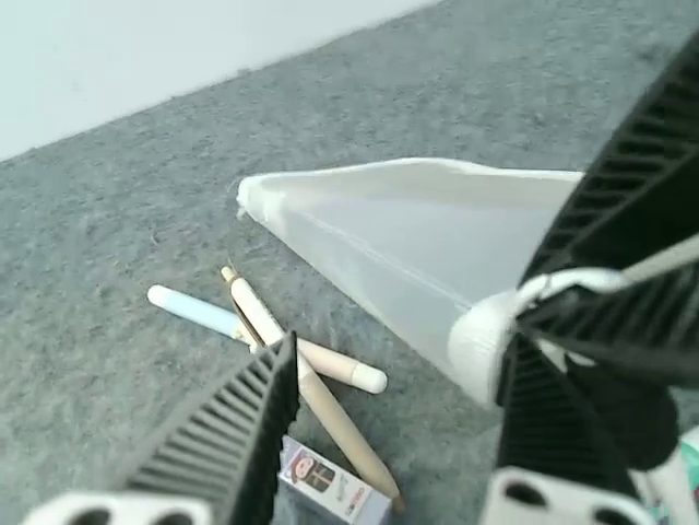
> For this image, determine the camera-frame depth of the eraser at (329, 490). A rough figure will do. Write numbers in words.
Eighteen centimetres.
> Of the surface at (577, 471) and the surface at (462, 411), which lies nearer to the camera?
The surface at (577, 471).
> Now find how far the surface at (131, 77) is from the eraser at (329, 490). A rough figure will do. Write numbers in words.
Thirty-four centimetres.
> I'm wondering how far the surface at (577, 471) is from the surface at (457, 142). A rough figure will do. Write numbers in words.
Twenty-five centimetres.
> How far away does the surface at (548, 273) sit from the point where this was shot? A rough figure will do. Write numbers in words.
Ten centimetres.
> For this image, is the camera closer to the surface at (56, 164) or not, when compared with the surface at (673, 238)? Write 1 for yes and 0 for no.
0
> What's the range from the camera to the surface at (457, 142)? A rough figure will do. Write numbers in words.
Thirty centimetres.
